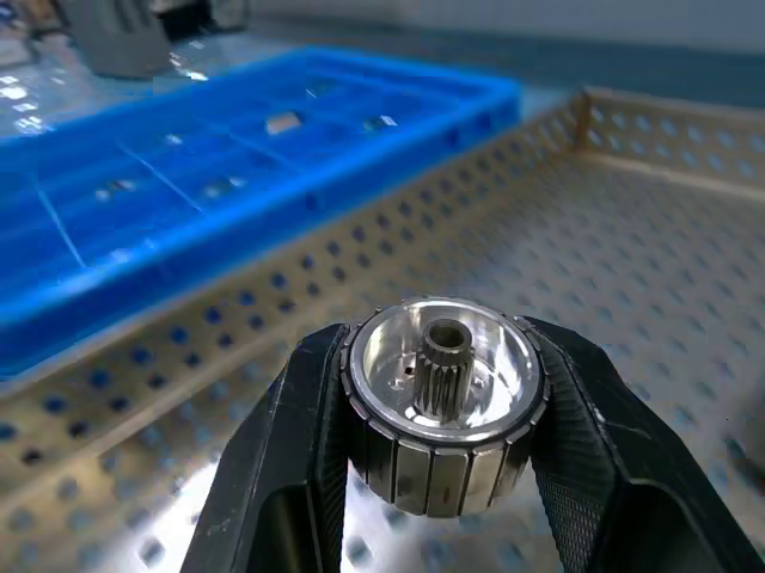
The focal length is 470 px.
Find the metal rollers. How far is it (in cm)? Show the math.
Position in the image: (448, 480)
Edge pixels: (353, 437), (516, 479)
Size in the image = sqrt((516 - 353)^2 + (479 - 437)^2) = 168 px
Physical size: about 2.8 cm
Distance from the camera = focal length * physical size / size in the image = 470 * 2.8 / 168 = 7.8 cm
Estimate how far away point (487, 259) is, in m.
0.228
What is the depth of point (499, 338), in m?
0.082
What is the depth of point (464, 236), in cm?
24.6
